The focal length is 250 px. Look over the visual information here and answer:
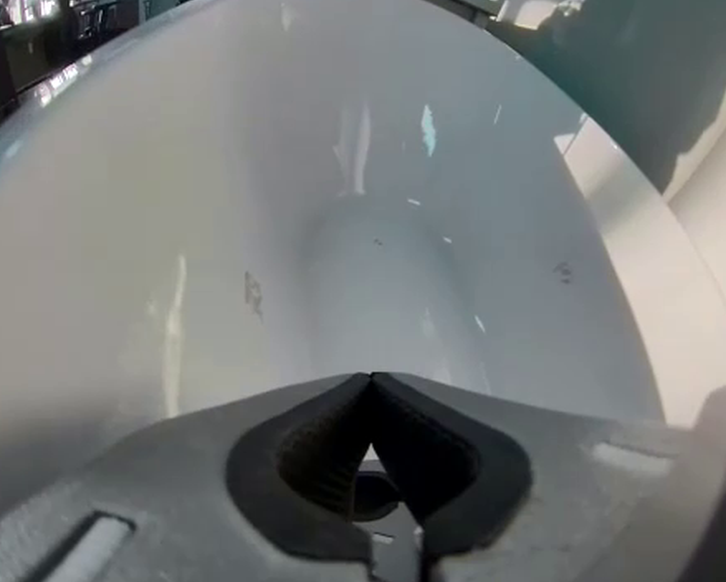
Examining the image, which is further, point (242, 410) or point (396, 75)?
point (396, 75)

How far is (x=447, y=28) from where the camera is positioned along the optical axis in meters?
0.386

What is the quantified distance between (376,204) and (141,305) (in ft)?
1.958

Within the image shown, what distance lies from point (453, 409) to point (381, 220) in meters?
0.616

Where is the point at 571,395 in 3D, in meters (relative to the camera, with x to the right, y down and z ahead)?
(0.355, 0.194, 0.345)

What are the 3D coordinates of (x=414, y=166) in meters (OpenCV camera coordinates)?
(0.131, -0.317, 0.575)

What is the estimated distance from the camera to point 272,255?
367 mm

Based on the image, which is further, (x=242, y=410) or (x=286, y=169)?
(x=286, y=169)

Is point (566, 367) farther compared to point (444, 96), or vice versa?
point (444, 96)

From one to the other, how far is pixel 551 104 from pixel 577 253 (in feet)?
1.097

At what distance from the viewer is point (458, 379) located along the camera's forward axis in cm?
46.9

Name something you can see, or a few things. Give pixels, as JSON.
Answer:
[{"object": "tub", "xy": [174, 250]}]

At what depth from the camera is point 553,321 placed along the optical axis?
15.47 inches

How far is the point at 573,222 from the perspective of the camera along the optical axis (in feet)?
1.184

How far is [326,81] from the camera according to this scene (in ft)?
1.381

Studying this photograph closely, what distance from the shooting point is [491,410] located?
68mm

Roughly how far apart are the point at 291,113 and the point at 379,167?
250 millimetres

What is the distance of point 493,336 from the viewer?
1.634ft
